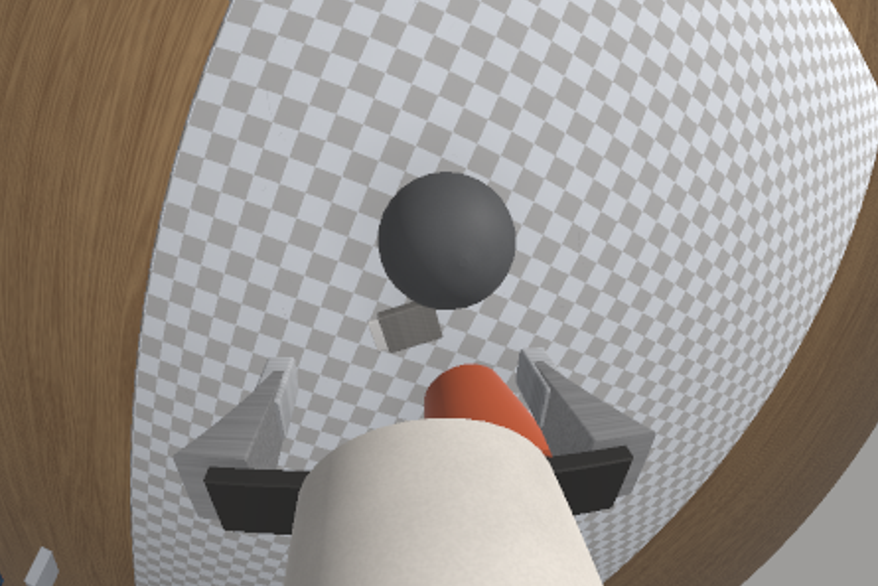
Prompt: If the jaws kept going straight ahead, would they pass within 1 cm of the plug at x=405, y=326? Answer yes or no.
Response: No

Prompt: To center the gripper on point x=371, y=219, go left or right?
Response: I'm going with left.

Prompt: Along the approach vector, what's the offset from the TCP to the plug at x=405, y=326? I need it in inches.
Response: That'd be 3 in.

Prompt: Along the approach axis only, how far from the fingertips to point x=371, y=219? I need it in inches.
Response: 4 in from the fingertips.

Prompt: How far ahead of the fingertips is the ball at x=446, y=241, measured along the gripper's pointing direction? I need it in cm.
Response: The ball at x=446, y=241 is 3 cm ahead.

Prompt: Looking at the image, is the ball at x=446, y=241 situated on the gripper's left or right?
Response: Easy: right.

